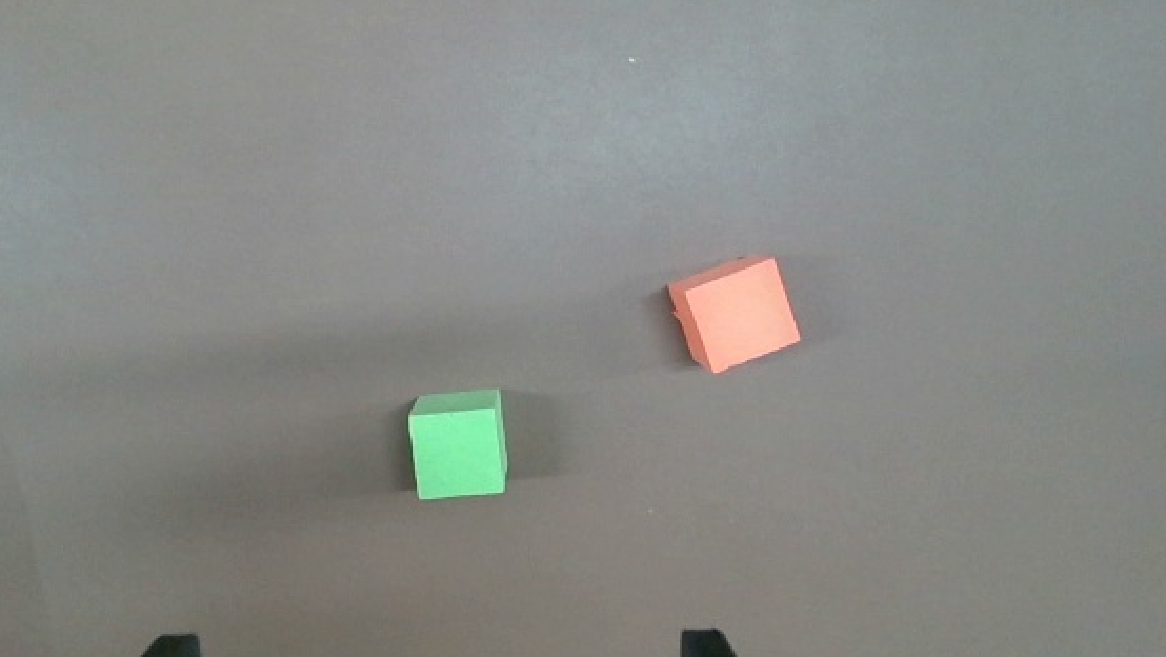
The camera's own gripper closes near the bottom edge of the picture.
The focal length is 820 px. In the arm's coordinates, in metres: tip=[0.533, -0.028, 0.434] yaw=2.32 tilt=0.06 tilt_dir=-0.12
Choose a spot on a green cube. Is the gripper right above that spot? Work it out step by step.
Green cube: at (457, 432)
Spot straight below the gripper: (503, 336)
Error right in the image ≈ -0.030 m
Error up in the image ≈ -0.057 m
Image right, in the arm's axes = (cos(yaw), sin(yaw)) = (cos(2.32), sin(2.32)) = (-0.681, 0.732)
Image up, in the arm's axes = (-sin(yaw), cos(yaw)) = (-0.732, -0.681)
Move = error right × image right + error up × image up = -0.030 × (-0.681, 0.732) + (-0.057) × (-0.732, -0.681) = (0.062, 0.017) m
New position = tip + move = (0.533, -0.028) + (0.062, 0.017) = (0.595, -0.011) m
Distance to move = √(0.062² + 0.017²) = 0.064 m
Lined up (within 0.02 m)? 0.064 ≥ 0.02, so no
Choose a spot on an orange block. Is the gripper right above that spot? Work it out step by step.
Orange block: at (733, 310)
Spot straight below the gripper: (503, 336)
Error right in the image ≈ 0.151 m
Error up in the image ≈ 0.026 m
Image right, in the arm's axes = (cos(yaw), sin(yaw)) = (cos(2.32), sin(2.32)) = (-0.681, 0.732)
Image up, in the arm's axes = (-sin(yaw), cos(yaw)) = (-0.732, -0.681)
Move = error right × image right + error up × image up = 0.151 × (-0.681, 0.732) + 0.026 × (-0.732, -0.681) = (-0.122, 0.093) m
New position = tip + move = (0.533, -0.028) + (-0.122, 0.093) = (0.411, 0.065) m
Distance to move = √((-0.122)² + 0.093²) = 0.153 m
Lined up (within 0.02 m)? 0.153 ≥ 0.02, so no
